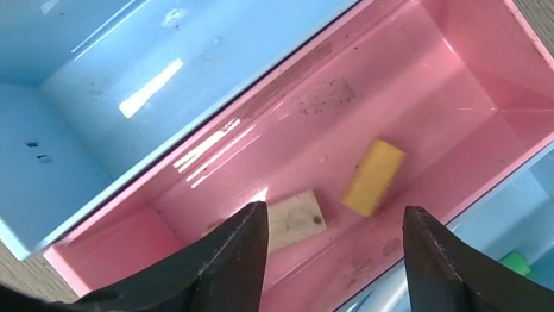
* **breadth of the yellow block seen at (373, 176):** 15 millimeters
* **the pink bin z distance from camera:** 199 millimeters
* **distance from the tan block seen at (296, 219) to the yellow block seen at (373, 176):** 41 millimeters
* **max dimension of the yellow block seen at (373, 176):** 32 millimeters
